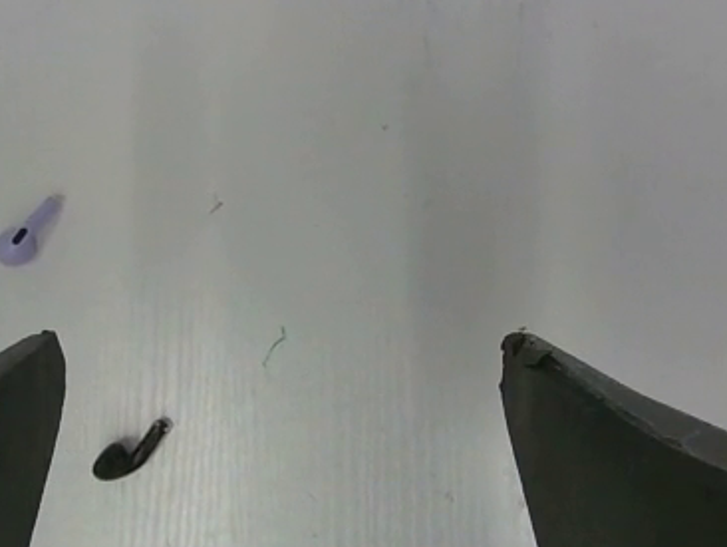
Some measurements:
depth at the point at <304, 74>:
29.4cm
distance between the point at <672, 474> and the point at <44, 456>:
10.2cm
d(the point at <6, 538>, the point at <304, 74>):
21.6cm
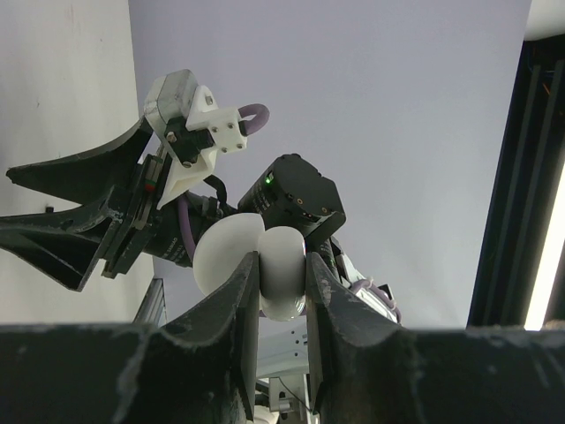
depth at the point at <536, 69>:
211.1cm
distance between the point at <527, 81> and the point at <47, 238>:
266.7cm
d(the point at <534, 276>, the point at <208, 248>):
251.8cm
